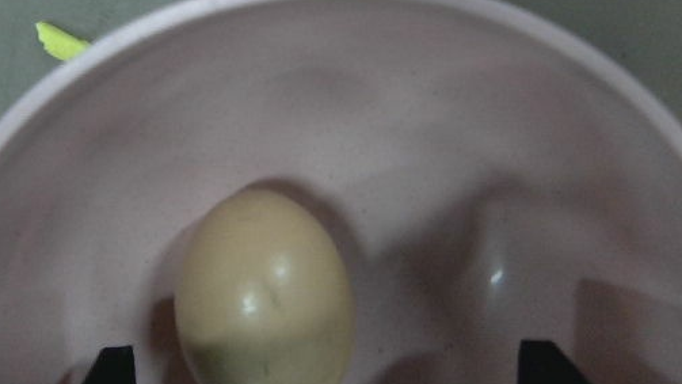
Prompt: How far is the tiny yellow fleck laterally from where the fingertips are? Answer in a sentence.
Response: The TCP must translate sideways to align with the tiny yellow fleck, by 6.8 cm left.

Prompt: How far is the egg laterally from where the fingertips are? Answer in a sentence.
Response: The TCP must translate sideways to align with the egg, by 1.5 cm left.

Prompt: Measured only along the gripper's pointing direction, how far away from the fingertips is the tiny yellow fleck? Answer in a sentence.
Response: Projected onto the approach axis, the distance from the fingertips to the tiny yellow fleck comes to 1.3 cm.

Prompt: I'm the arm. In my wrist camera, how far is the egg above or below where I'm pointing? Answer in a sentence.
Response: The gripper's vertical error to the egg, expressed in its own frame, is 2.0 cm up.

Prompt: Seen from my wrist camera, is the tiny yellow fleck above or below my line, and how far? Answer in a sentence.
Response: Measured in the wrist cam image, the tiny yellow fleck's vertical distance from the end effector's aim line is 8.1 cm up.

